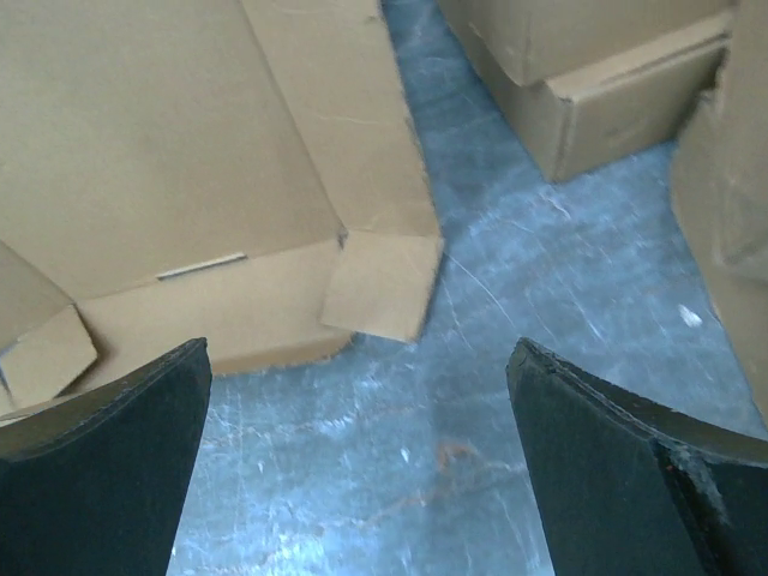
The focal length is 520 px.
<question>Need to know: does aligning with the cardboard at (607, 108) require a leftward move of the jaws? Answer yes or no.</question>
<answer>No.</answer>
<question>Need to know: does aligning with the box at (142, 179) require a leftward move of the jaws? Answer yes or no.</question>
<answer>Yes.</answer>
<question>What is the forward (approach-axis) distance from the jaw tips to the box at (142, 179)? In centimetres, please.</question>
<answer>12.5 centimetres.</answer>
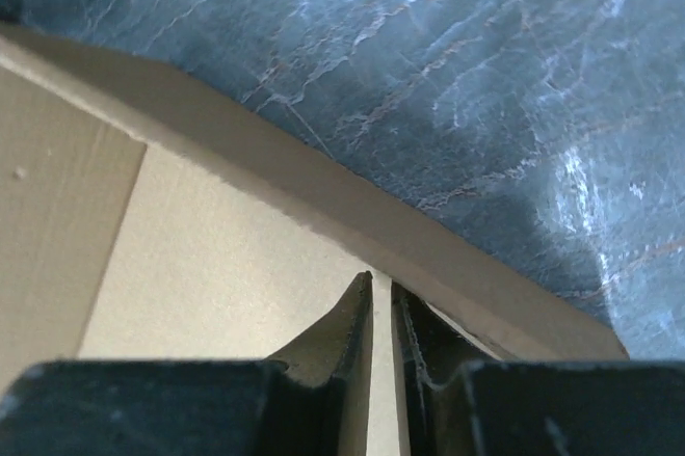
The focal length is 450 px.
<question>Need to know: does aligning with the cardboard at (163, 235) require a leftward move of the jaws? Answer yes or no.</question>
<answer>Yes.</answer>
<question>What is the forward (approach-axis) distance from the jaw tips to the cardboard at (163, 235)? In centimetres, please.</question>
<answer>3.2 centimetres.</answer>
